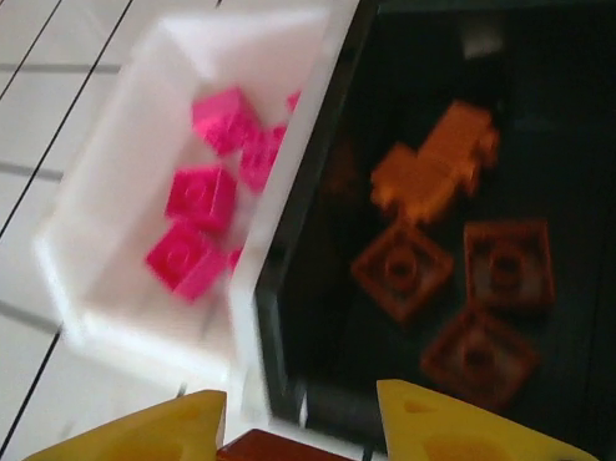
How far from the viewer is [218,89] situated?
0.959 feet

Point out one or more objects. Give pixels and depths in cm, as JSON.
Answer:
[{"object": "black container", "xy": [587, 86], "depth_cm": 20.8}]

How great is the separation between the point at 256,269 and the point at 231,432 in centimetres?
9.4

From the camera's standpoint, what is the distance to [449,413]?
0.076m

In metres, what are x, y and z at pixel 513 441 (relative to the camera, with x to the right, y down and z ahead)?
(0.028, 0.029, 0.068)

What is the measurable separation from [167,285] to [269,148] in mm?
92

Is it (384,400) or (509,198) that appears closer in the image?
(384,400)

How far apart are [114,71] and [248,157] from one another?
0.190 m

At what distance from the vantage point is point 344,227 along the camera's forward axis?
210 mm

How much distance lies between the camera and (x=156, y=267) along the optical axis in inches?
10.17

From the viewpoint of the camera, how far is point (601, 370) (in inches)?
6.72

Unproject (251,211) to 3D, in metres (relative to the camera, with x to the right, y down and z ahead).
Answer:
(-0.033, -0.011, 0.281)

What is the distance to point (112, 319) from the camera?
229mm

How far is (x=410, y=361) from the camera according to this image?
0.216 m

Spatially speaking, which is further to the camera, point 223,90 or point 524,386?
point 223,90

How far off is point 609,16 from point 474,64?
0.052 m

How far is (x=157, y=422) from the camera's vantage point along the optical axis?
0.073m

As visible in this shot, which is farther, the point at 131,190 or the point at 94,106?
the point at 94,106
